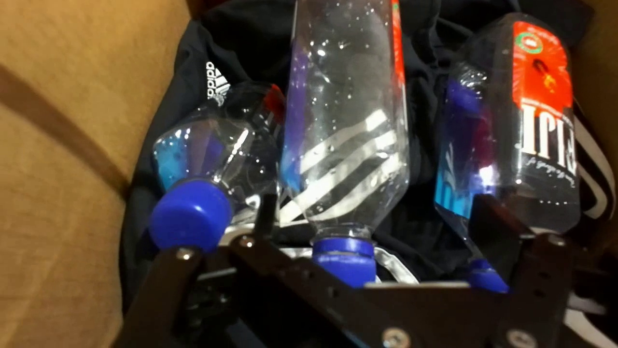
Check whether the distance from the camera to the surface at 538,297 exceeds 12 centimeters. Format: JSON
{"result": false}
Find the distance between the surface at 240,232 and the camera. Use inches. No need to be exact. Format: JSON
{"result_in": 7}
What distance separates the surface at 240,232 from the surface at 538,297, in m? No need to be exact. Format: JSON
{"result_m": 0.13}
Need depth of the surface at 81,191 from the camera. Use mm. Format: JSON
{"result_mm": 147}
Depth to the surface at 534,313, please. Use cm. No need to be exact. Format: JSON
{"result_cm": 8}
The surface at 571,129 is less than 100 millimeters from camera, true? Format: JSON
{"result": false}
